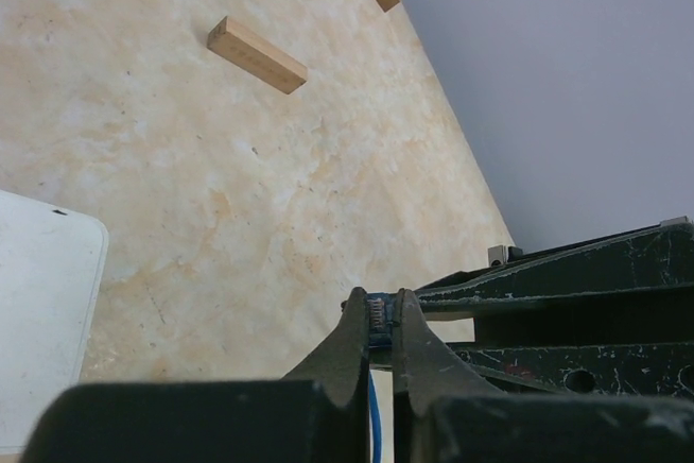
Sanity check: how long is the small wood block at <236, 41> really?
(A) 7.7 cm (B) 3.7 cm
(A) 7.7 cm
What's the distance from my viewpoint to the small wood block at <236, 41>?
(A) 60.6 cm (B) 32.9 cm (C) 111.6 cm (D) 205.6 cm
(B) 32.9 cm
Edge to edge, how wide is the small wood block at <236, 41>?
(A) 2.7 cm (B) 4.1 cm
(A) 2.7 cm
